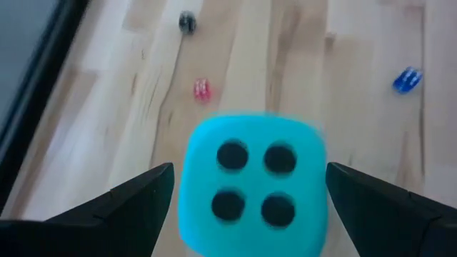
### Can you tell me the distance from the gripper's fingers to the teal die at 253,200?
Around 1.8 cm.

